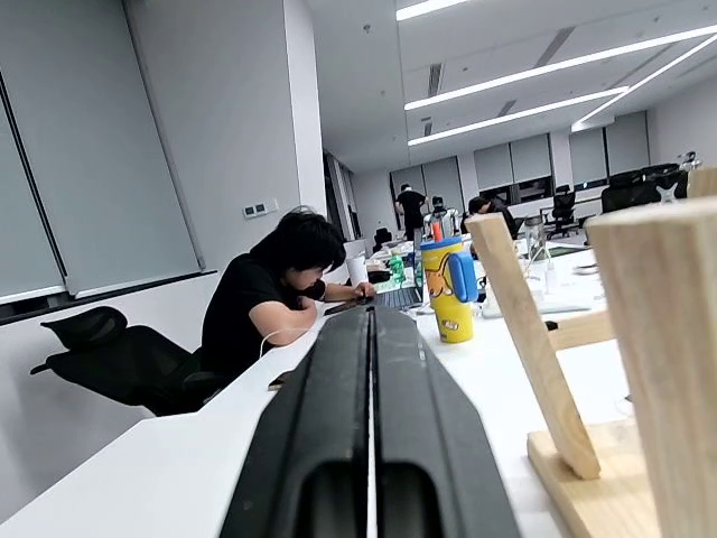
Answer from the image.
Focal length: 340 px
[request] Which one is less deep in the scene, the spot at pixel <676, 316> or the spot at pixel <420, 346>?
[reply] spot at pixel <420, 346>
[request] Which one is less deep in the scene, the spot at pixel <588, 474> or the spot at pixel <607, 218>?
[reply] spot at pixel <607, 218>
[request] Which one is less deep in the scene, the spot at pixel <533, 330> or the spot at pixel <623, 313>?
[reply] spot at pixel <623, 313>
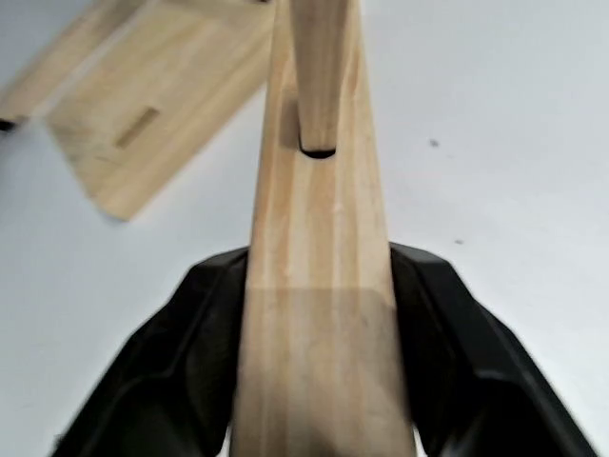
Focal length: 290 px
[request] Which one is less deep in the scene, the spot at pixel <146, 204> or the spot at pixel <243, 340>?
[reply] spot at pixel <243, 340>
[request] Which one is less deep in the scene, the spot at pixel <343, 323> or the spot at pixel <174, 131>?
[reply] spot at pixel <343, 323>
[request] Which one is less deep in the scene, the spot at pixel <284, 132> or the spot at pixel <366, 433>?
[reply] spot at pixel <366, 433>
